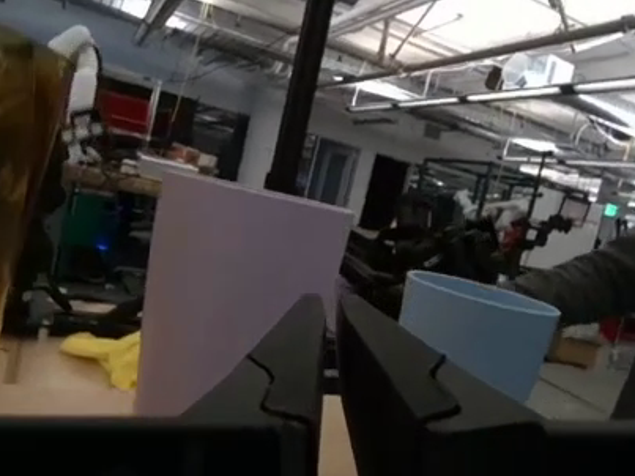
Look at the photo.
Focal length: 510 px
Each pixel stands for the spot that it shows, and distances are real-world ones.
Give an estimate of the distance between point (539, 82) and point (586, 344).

8.2 feet

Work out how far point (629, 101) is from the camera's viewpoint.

16.8 feet

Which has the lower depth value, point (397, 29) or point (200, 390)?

point (200, 390)

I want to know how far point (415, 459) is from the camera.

0.2 feet

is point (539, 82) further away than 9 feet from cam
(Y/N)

Y

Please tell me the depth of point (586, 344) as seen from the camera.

16.2 feet

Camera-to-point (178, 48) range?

16.5 feet

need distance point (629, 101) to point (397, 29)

7.8 feet

